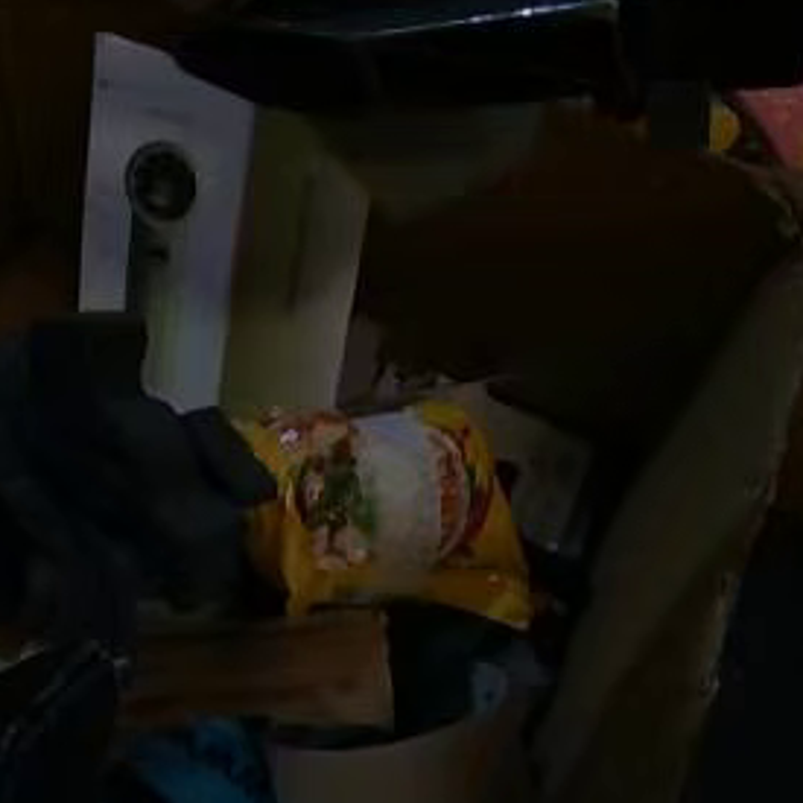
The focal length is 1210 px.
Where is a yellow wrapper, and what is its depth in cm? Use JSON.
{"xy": [392, 506], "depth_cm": 34.8}
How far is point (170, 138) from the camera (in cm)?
36.5
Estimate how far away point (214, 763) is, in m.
0.346
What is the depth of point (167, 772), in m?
0.342
